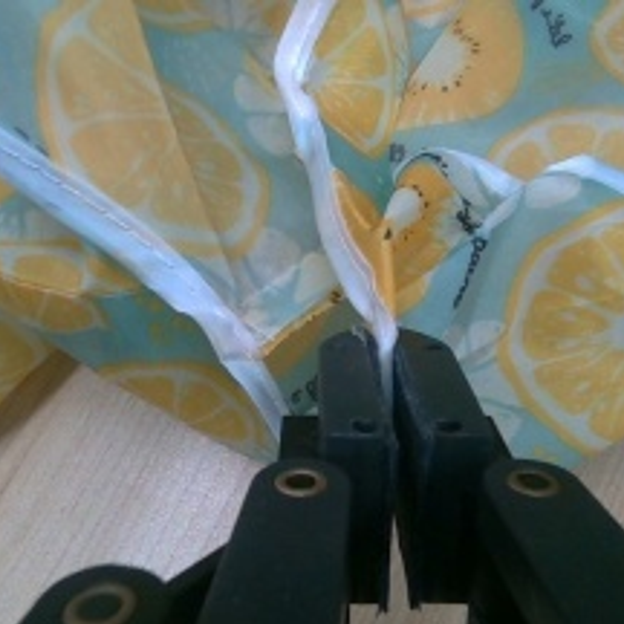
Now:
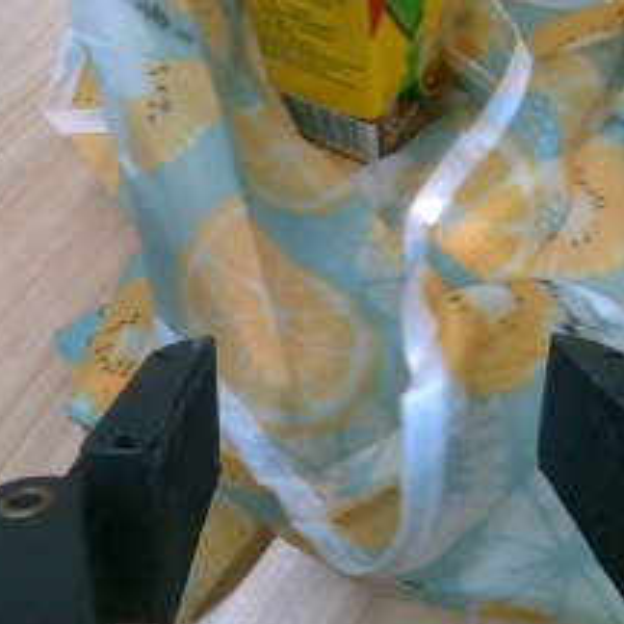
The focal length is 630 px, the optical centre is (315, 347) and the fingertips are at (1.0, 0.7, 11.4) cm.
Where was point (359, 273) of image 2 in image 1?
[238, 101]
